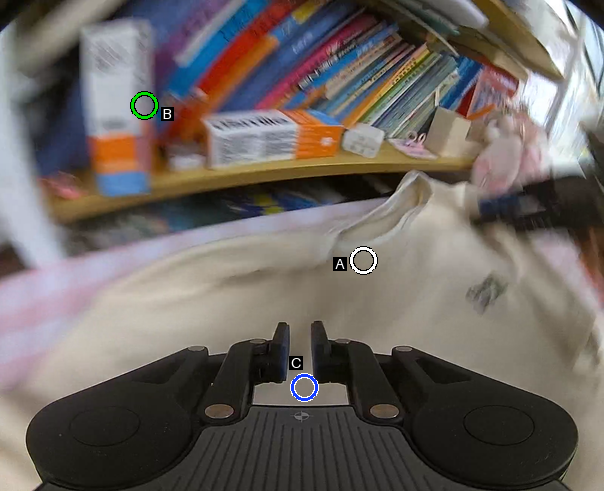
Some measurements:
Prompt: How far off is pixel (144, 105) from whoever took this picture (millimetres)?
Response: 192

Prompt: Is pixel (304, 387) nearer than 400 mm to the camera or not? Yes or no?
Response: yes

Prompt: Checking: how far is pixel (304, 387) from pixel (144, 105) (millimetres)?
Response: 261

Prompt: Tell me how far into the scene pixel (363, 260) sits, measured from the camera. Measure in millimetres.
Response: 260

